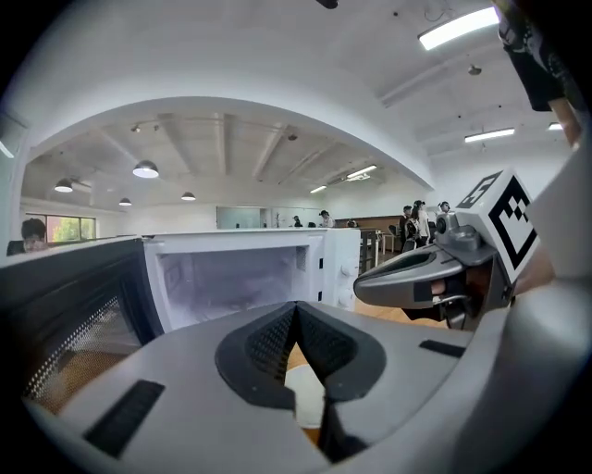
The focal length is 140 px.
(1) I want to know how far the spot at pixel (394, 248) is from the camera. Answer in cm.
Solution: 437.6
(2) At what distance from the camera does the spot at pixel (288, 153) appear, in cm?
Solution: 378.2
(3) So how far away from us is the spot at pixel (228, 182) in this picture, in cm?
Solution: 478.9
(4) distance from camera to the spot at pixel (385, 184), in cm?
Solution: 439.2
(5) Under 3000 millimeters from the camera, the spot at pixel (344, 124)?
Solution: Yes.
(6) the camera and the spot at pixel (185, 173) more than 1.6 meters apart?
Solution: Yes.
